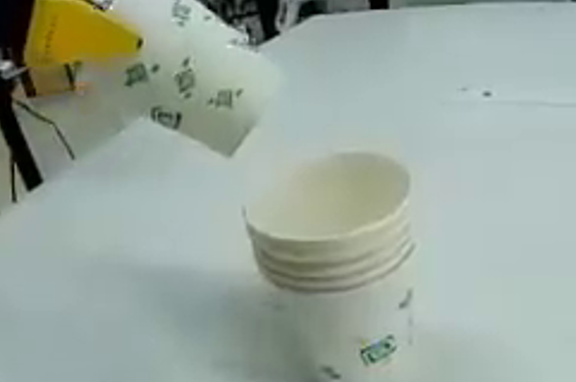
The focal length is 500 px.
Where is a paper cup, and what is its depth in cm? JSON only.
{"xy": [197, 77], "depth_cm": 21.9}
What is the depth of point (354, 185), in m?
0.24
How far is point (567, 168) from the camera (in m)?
0.38
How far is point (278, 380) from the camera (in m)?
0.26
